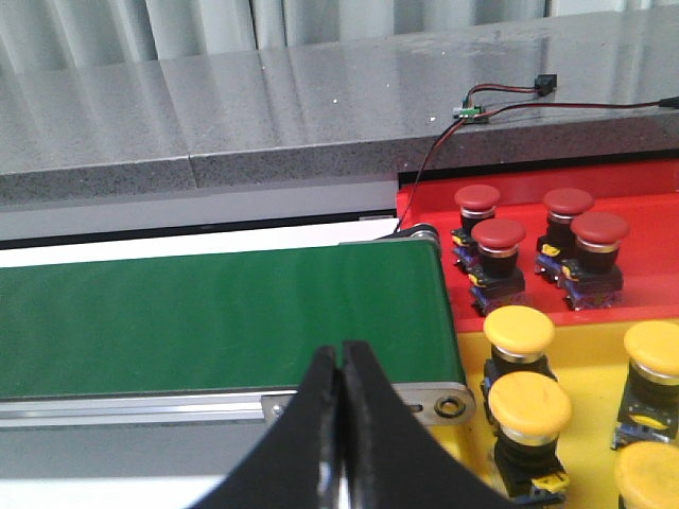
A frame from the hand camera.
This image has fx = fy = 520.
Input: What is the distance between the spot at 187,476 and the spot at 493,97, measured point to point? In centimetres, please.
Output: 49.1 centimetres
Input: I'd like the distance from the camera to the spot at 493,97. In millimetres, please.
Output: 596 millimetres
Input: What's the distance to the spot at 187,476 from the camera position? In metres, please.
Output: 0.332 metres
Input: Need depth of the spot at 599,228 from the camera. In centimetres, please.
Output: 37.5 centimetres
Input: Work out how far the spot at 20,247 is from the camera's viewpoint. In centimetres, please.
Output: 63.8 centimetres
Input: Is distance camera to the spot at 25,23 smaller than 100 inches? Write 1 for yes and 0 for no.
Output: 1
